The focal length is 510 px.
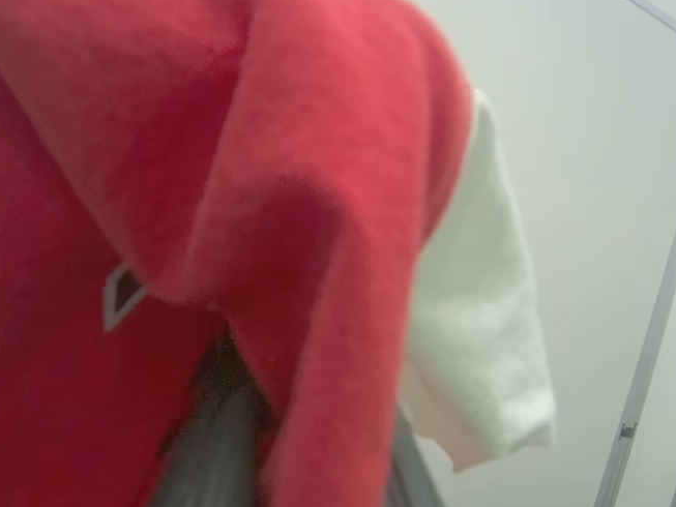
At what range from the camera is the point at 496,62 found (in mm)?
763

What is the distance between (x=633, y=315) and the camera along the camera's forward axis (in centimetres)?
104.3

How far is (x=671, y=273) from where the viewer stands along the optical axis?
3.480 ft

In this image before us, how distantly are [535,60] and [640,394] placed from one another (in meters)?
0.752

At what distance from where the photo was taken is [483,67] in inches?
29.52

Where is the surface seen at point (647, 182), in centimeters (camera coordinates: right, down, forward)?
(58.6, -13.5, 99.2)

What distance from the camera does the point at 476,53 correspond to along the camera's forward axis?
0.743m

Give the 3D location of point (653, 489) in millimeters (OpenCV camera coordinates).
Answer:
(671, 505, 1096)

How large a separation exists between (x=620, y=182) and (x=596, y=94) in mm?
175

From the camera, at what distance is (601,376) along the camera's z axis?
3.373ft

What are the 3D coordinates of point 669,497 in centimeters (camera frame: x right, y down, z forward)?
(68.7, 50.7, 106.8)

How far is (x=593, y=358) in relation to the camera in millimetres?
1005

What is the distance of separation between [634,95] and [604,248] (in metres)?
0.277

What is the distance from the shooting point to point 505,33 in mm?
762

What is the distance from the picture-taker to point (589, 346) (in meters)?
0.992
